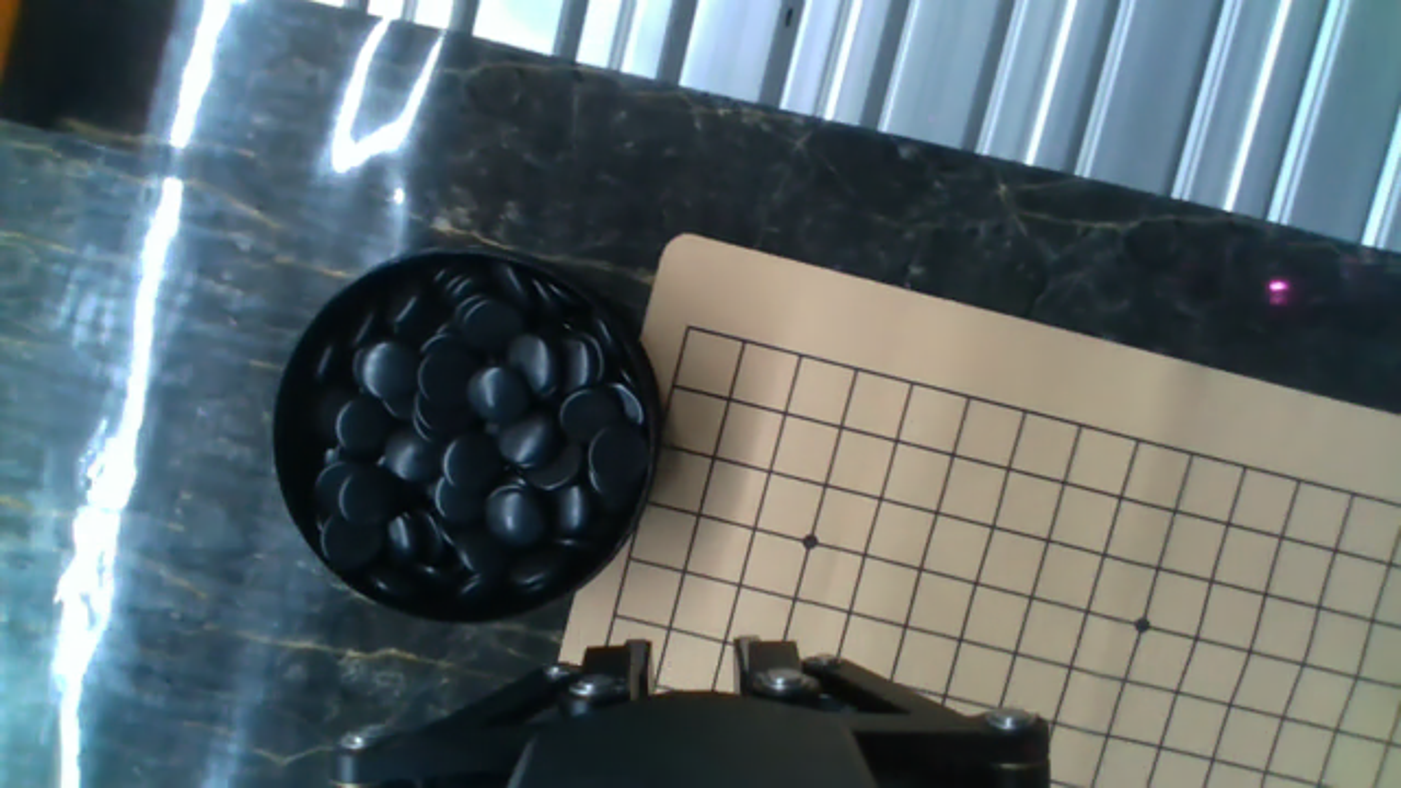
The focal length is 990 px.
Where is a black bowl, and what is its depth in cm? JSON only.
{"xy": [465, 482], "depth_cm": 34.3}
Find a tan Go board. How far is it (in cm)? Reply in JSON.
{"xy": [970, 484], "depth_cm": 39.0}
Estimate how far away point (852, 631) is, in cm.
39.5
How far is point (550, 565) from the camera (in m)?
0.342
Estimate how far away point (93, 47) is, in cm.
37.3
